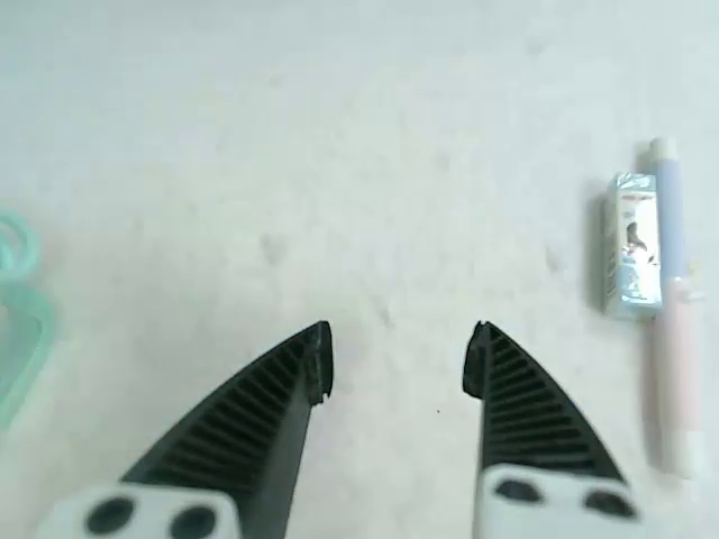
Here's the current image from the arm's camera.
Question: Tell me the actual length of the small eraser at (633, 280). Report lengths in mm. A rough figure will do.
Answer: 60

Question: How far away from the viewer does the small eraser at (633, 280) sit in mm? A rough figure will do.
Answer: 187

